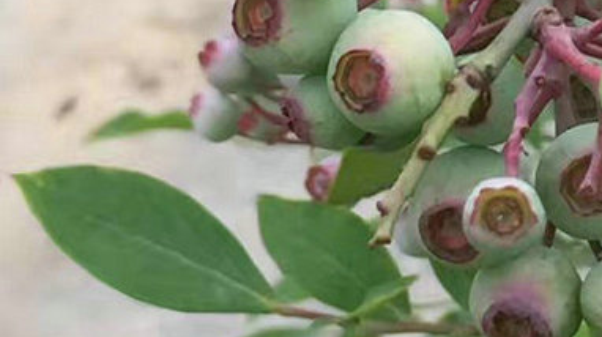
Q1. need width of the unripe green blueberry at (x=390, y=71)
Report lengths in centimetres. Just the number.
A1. 1.2

